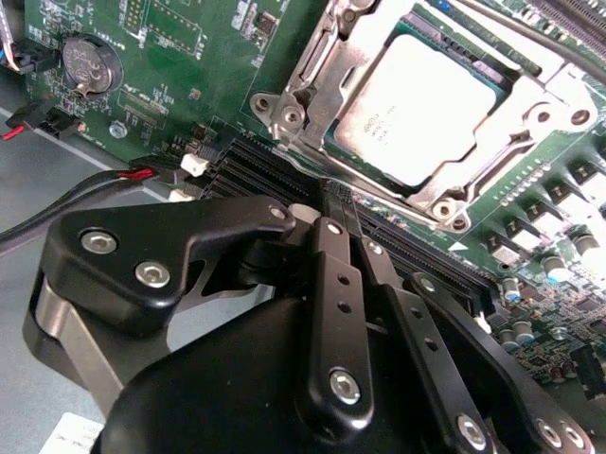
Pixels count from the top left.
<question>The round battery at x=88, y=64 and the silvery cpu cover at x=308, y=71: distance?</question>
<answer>That's roughly 9cm.</answer>
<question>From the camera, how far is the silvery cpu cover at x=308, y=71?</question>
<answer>Roughly 13cm.</answer>
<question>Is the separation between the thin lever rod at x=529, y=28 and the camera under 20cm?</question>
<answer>Yes</answer>
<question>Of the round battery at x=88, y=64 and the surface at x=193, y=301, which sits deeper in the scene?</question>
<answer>The more distant is the round battery at x=88, y=64.</answer>
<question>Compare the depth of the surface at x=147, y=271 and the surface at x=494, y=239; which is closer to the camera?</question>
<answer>Looks like the surface at x=147, y=271.</answer>
